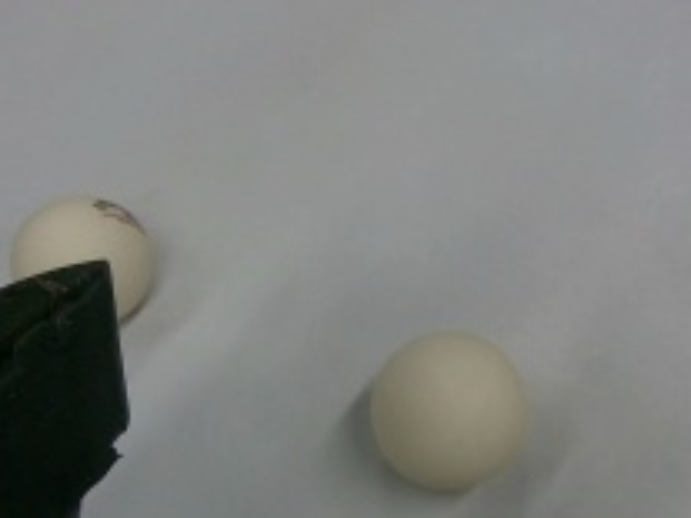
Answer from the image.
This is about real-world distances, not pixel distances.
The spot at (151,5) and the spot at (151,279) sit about 13.8cm from each other.
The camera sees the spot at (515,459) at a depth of 19.4cm.
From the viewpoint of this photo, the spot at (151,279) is 24.2cm away.
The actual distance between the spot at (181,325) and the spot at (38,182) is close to 8.7cm.
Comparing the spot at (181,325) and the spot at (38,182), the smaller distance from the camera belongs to the spot at (181,325).
